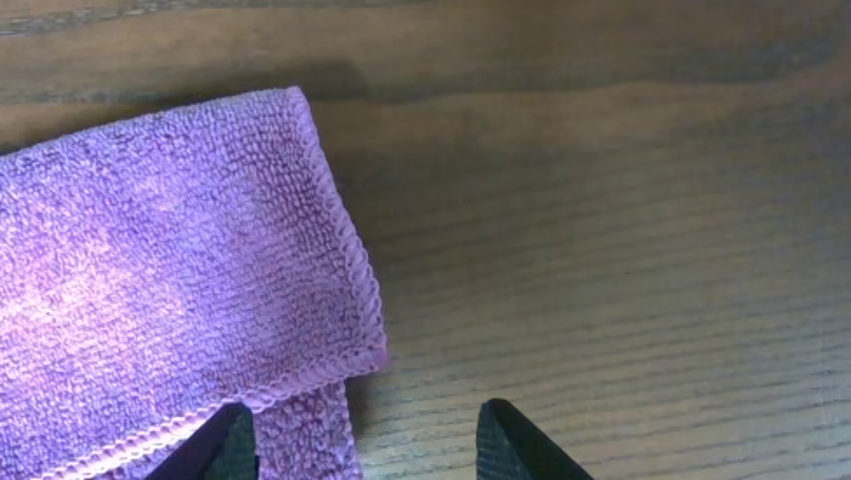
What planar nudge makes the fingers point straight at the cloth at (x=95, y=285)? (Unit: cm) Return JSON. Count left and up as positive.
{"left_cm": 6.1, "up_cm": 0.7}

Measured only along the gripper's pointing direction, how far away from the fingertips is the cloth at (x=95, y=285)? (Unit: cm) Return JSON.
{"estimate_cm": 4.1}

